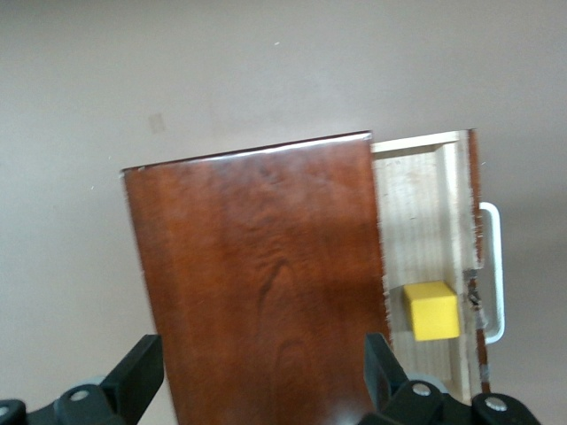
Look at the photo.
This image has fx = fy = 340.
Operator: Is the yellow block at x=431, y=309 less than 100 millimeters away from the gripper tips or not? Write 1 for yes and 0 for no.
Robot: 0
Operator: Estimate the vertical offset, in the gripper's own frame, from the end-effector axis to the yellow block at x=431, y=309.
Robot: 58 millimeters down
